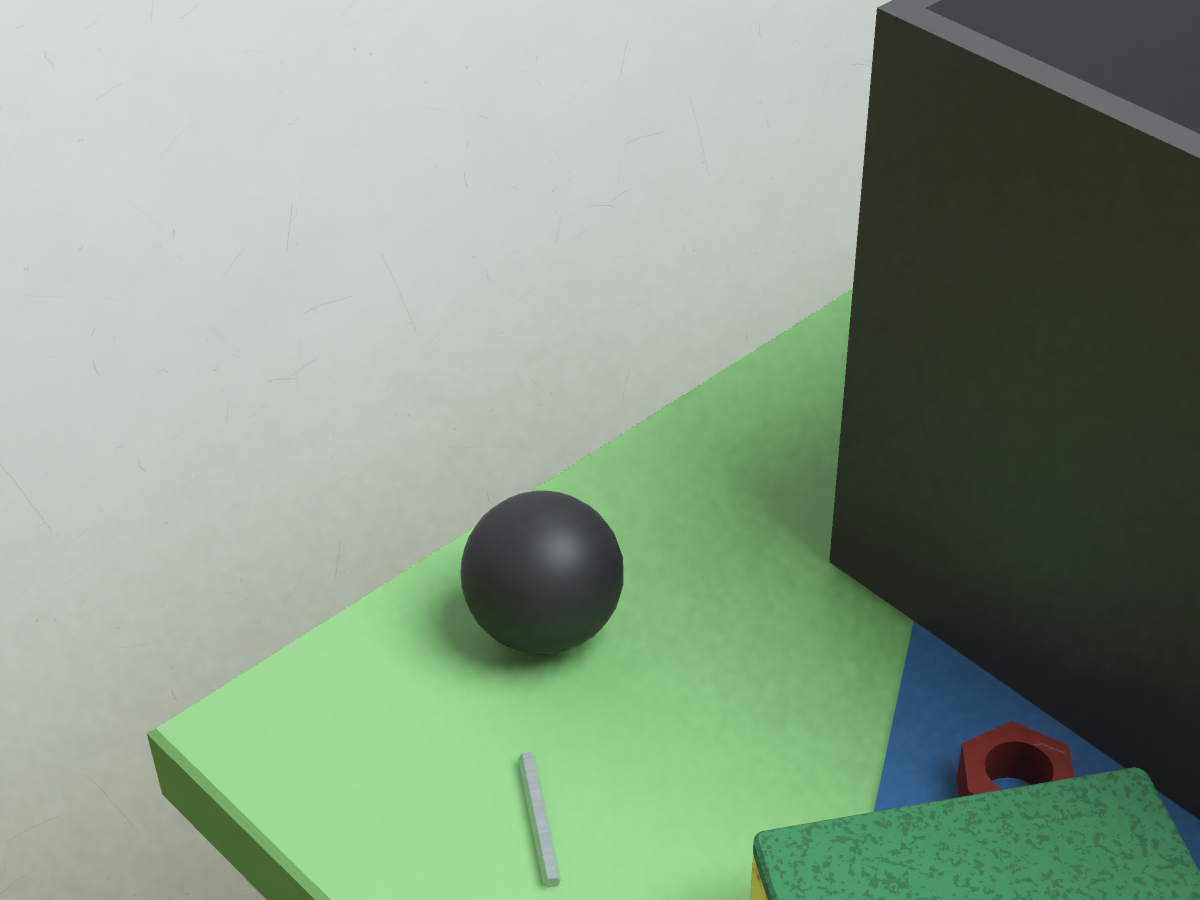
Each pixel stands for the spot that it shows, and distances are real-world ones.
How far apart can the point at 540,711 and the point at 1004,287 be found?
162 mm

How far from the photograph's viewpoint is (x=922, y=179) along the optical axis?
1.441 feet

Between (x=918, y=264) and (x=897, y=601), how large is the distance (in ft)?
0.355

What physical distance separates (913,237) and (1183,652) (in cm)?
11.4

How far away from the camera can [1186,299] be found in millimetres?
396

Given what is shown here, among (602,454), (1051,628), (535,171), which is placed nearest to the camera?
(1051,628)

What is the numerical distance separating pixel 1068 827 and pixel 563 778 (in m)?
0.126

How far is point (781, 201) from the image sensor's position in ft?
3.646

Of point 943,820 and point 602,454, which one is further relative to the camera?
point 602,454

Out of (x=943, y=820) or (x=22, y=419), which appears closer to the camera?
(x=943, y=820)

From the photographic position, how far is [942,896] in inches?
16.14

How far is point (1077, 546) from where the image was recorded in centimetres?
45.6

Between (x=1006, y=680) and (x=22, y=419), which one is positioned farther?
(x=22, y=419)

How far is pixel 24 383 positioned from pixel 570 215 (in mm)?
308

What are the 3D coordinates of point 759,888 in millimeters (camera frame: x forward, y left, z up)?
(423, -35, -96)

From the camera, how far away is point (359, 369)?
3.043ft

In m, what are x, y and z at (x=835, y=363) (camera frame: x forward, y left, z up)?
(0.606, -0.074, 0.027)

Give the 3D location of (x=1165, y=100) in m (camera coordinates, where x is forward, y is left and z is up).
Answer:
(0.523, -0.153, 0.094)

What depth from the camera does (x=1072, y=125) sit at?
1.307ft

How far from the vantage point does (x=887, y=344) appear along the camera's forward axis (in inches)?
18.71

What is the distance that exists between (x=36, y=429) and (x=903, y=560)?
1.420 ft

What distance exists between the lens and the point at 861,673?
507 millimetres

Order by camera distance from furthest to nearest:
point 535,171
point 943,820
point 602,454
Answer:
point 535,171 → point 602,454 → point 943,820
